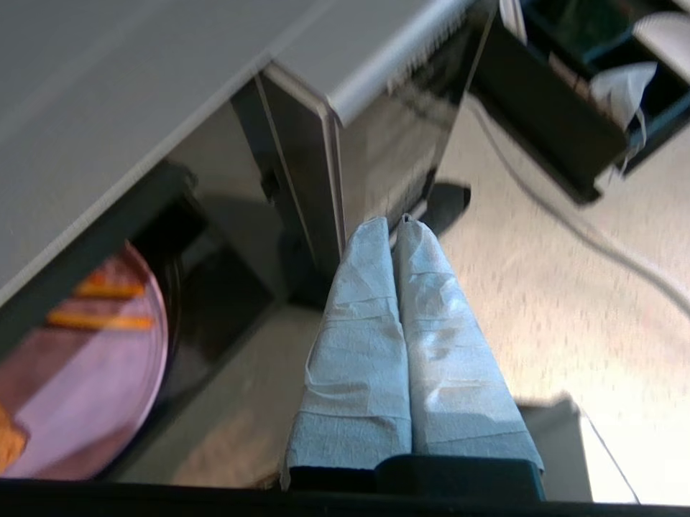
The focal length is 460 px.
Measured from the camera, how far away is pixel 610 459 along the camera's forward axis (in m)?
0.35

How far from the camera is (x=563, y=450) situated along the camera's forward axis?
356 mm

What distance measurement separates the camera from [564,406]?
36.6 cm

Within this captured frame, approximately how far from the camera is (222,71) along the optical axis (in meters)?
0.13

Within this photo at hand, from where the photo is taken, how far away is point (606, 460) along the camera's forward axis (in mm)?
357

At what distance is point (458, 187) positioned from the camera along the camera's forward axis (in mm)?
411

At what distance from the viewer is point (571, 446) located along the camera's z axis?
357 mm

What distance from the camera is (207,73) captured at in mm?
128

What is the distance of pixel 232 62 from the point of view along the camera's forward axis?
12.8 cm
